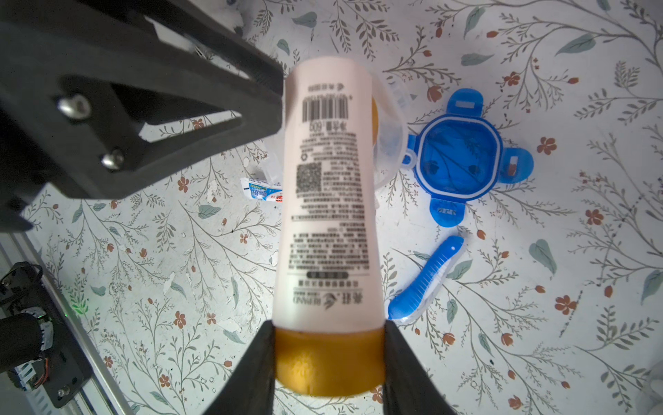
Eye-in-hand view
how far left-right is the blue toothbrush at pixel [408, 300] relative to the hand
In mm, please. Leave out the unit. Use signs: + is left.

-79

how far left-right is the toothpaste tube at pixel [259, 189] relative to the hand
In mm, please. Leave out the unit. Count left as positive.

83

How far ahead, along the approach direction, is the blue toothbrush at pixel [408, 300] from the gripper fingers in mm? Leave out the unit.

106

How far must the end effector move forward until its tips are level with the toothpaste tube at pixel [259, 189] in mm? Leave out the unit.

185

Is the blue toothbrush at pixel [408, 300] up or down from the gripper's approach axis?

down

